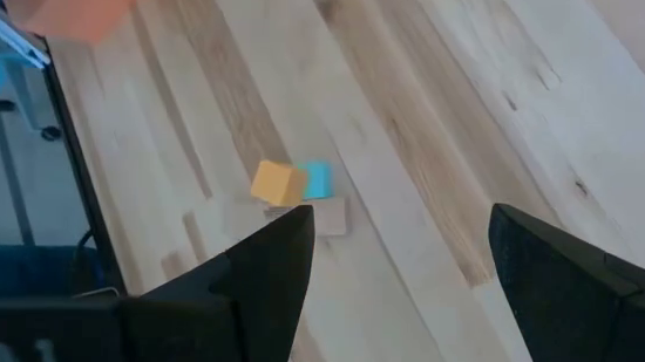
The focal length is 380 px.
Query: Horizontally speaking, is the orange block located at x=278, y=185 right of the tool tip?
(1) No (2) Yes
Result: 1
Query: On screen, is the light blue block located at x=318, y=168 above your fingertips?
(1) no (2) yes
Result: 2
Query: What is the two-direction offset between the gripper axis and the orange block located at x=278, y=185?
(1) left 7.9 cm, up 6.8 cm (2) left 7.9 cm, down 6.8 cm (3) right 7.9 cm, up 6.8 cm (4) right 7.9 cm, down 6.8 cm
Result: 2
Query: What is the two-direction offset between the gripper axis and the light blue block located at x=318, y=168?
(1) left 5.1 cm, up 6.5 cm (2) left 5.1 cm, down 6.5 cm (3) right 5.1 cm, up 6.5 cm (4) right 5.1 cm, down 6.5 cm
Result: 2
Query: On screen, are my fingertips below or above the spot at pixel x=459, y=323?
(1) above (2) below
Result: 1
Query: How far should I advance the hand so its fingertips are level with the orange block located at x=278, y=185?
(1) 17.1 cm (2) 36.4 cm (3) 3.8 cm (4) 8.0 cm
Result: 1
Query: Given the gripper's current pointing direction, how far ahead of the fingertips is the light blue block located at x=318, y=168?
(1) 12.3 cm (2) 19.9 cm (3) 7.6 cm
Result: 2
